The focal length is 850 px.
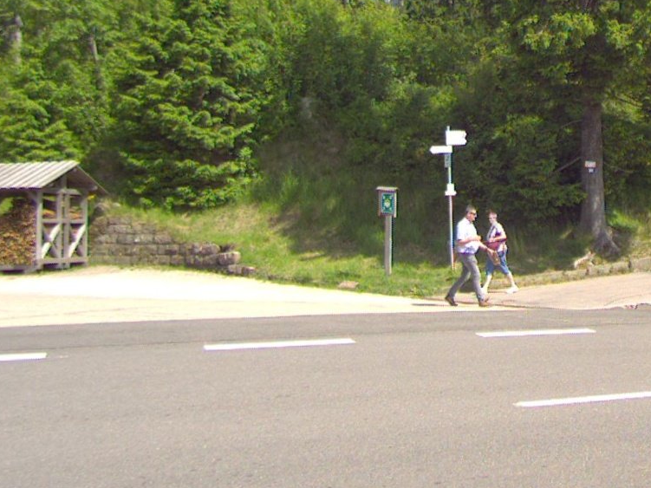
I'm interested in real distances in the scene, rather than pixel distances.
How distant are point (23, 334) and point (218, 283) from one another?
1002 centimetres

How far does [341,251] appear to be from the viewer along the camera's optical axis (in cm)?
2151

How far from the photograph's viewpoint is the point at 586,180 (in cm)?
1983

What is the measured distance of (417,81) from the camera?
28405mm

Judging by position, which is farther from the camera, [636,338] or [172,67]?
[172,67]

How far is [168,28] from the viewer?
1023 inches

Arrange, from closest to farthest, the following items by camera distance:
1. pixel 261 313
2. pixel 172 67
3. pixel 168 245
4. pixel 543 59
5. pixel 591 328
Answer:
pixel 591 328, pixel 261 313, pixel 543 59, pixel 168 245, pixel 172 67

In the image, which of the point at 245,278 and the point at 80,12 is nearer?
the point at 245,278

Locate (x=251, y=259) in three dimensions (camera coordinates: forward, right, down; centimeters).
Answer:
(2255, -179, 36)

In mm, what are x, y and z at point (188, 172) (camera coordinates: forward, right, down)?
(26233, -3890, -2075)

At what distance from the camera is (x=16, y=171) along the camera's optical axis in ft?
79.9

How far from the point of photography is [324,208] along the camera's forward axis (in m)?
24.1

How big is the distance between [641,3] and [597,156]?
4.45 metres

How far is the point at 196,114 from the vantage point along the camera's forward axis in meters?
26.0

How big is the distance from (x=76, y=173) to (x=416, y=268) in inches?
446

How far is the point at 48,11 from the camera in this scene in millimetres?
29151

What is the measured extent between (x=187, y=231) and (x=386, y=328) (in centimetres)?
1589

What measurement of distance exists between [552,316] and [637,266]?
8.65 metres

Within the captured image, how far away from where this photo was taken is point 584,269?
18.9m

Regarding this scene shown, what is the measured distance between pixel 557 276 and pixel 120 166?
1565 centimetres

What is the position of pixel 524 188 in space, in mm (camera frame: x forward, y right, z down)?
(19357, 4590, -1218)

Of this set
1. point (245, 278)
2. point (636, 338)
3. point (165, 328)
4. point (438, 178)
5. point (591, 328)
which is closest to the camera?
point (636, 338)

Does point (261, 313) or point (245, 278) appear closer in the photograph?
point (261, 313)
